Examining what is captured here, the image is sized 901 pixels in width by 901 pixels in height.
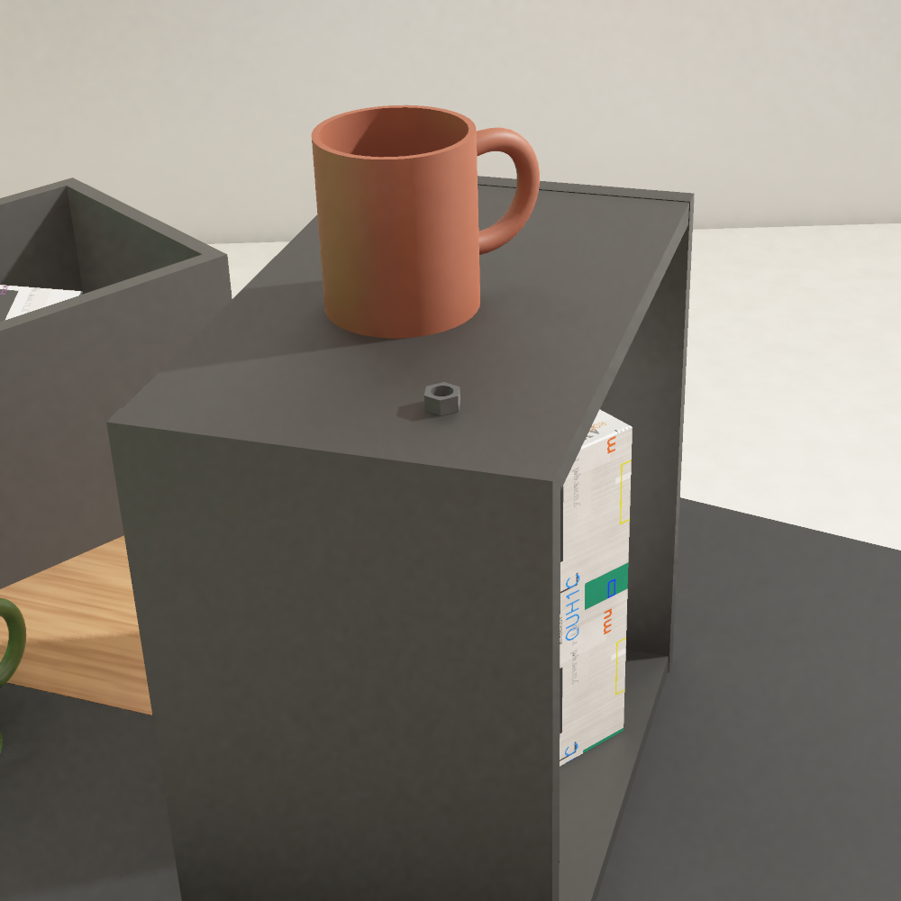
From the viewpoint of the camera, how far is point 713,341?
336.9cm

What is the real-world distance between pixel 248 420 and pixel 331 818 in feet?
0.595

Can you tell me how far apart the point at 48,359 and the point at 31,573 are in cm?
14.5

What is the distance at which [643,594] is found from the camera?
0.904 m

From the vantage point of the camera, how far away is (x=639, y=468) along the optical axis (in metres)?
0.865

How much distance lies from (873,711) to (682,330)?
24.6 cm

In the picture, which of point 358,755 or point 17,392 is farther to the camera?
point 17,392

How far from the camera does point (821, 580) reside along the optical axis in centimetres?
100.0

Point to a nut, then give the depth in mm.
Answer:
[441,398], 602 mm

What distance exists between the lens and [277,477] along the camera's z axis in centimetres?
59.6

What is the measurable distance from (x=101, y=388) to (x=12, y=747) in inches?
9.44

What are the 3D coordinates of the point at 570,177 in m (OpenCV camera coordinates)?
(0.286, -0.649, 3.831)

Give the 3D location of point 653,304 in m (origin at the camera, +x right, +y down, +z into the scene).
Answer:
(0.103, -0.074, 0.815)

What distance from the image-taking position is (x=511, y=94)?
146.83 inches

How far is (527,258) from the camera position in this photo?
730 millimetres

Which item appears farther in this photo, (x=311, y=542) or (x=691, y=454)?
(x=691, y=454)

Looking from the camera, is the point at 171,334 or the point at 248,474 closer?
the point at 248,474

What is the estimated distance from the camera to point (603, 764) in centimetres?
84.2
